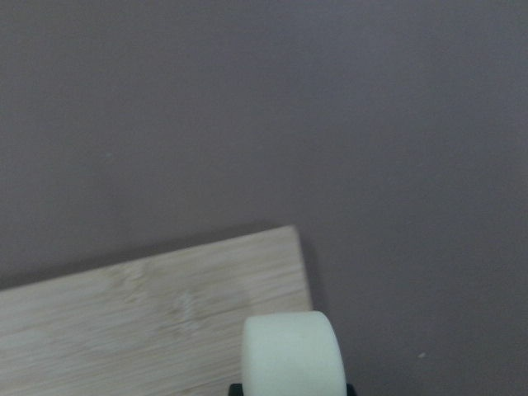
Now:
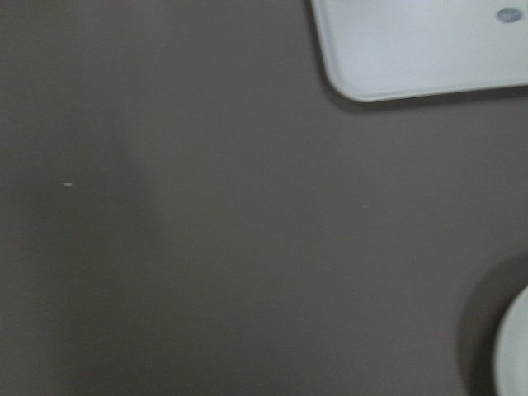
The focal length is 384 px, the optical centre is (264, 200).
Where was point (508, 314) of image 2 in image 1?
out of view
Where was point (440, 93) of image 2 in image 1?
out of view
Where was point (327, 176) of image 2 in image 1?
out of view
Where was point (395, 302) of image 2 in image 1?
out of view
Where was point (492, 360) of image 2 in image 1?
out of view
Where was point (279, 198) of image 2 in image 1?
out of view
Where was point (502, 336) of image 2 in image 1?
out of view
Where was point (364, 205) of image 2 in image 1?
out of view
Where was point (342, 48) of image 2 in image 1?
out of view
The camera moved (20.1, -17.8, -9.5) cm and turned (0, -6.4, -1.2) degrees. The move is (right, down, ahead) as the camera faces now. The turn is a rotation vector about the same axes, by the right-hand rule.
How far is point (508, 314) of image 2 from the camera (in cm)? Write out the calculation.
Same point in image 1: out of view, so can't triangulate
Estimated depth ≈ 33.3 cm
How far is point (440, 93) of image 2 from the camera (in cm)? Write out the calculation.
Same point in image 1: out of view, so can't triangulate
Estimated depth ≈ 37.1 cm
